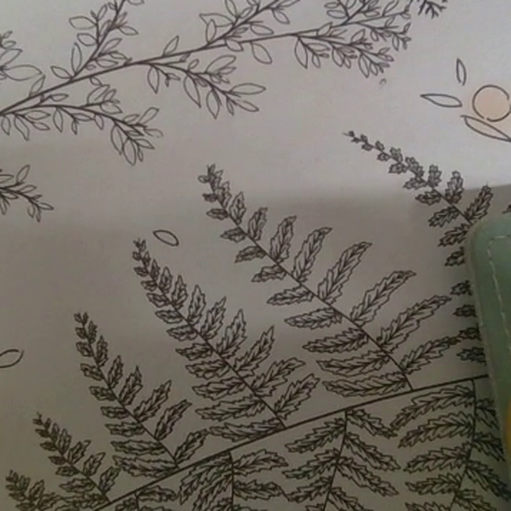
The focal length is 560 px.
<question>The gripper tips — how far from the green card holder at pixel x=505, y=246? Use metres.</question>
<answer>0.057m</answer>
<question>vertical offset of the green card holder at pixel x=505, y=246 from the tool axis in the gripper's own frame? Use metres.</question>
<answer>0.021m up</answer>
